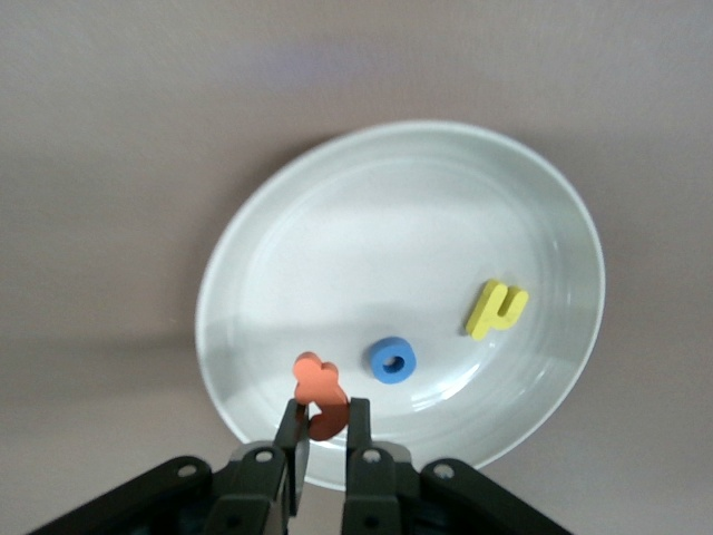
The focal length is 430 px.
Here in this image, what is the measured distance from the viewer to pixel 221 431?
0.24 metres

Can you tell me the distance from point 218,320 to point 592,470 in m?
0.27

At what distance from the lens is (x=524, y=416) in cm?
24.4

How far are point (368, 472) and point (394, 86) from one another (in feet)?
0.51

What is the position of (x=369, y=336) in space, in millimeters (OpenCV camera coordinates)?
(5, 35, 228)

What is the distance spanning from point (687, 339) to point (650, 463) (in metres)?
0.10

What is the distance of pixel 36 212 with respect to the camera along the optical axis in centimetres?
18.6

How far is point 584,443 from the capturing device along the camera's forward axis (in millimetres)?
286

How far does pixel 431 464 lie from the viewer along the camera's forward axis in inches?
4.47

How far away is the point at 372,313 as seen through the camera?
0.733 feet

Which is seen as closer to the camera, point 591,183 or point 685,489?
point 591,183

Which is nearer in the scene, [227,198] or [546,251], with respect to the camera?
[227,198]

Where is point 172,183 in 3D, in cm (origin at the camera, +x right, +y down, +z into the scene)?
(-8.3, -3.8, 19.0)

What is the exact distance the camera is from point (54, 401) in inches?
8.66

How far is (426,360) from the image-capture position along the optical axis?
23.9cm

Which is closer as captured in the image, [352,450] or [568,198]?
[352,450]

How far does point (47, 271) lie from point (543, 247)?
0.24 meters

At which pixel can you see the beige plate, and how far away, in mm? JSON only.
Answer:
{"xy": [390, 235], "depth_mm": 210}
